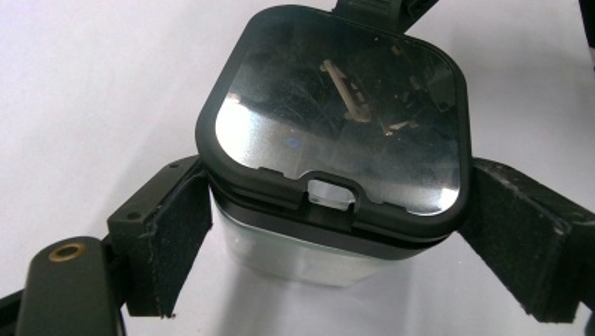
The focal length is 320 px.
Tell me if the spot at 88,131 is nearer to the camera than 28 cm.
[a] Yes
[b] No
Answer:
a
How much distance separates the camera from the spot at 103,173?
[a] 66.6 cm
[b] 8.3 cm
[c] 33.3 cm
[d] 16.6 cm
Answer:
d
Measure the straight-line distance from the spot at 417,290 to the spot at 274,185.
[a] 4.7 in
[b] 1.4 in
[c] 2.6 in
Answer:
a
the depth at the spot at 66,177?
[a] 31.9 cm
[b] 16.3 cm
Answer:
b
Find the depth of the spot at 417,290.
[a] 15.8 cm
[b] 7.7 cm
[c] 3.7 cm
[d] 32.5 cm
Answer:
a
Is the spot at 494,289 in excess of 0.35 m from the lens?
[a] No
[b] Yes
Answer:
a
